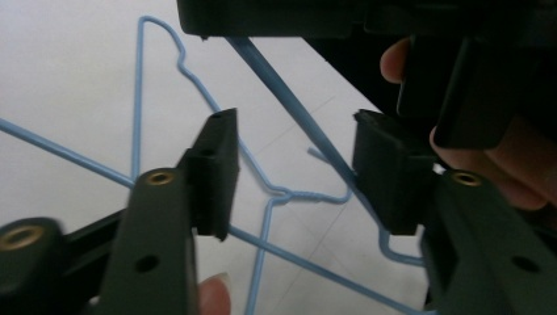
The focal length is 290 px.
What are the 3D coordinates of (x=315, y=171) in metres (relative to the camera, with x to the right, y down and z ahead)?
(0.037, 0.013, 0.280)

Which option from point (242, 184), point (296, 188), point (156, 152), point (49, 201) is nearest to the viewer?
point (49, 201)

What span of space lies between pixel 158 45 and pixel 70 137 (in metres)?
0.130

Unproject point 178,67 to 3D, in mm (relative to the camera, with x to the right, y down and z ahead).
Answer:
(-95, -86, 270)

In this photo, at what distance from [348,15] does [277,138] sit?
220 millimetres

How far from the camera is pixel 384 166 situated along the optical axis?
90mm

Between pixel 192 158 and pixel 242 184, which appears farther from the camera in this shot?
pixel 242 184

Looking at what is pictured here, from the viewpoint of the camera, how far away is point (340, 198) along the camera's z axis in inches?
10.65

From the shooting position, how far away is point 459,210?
0.065m

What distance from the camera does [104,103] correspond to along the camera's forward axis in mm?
213

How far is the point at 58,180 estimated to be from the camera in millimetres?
170

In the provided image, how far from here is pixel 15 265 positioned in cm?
5.3

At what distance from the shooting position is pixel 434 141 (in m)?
0.082

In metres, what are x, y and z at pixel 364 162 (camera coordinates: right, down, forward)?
(0.031, 0.002, 0.104)

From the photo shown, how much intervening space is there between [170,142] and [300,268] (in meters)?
0.138

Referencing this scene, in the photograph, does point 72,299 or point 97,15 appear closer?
point 72,299

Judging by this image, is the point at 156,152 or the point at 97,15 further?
the point at 97,15

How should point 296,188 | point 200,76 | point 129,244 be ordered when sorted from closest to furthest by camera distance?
point 129,244, point 296,188, point 200,76

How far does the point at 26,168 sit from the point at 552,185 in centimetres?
24.1

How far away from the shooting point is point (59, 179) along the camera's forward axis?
0.171 meters

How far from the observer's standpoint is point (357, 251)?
0.249 meters

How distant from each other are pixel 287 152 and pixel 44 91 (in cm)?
19.3

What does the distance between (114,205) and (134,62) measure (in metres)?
0.136
